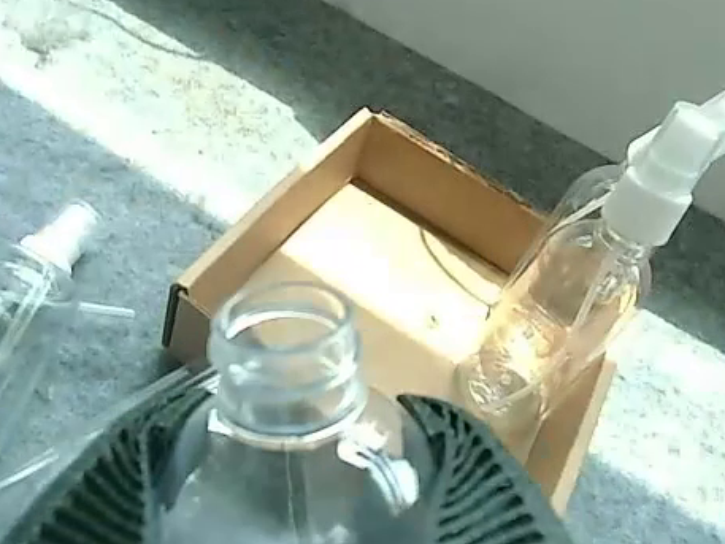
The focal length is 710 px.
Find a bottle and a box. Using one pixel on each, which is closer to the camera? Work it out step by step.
Bottle: at (297, 478), depth ≈ 10.9 cm
Box: at (384, 219), depth ≈ 35.9 cm
Compare the depths: 10.9 < 35.9
Closer to the camera: bottle
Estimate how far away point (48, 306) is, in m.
0.280
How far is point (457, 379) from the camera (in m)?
0.309
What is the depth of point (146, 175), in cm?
33.8
